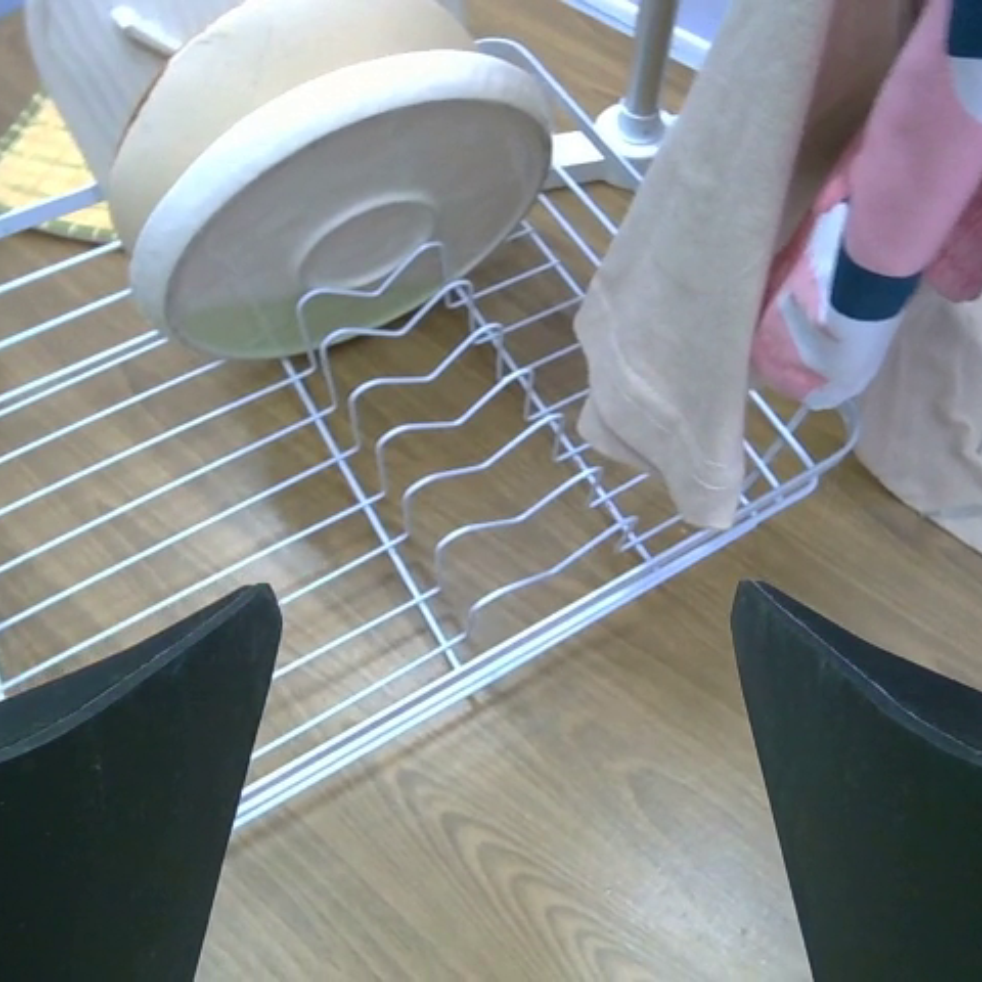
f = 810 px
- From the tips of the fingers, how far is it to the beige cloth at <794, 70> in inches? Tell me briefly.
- 4.7 inches, roughly.
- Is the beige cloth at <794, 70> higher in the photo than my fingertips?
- Yes.
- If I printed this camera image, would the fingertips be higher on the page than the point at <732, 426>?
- No.
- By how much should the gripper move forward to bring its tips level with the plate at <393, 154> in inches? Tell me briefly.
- 9.3 inches or so.
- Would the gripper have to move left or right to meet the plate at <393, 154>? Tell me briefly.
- left
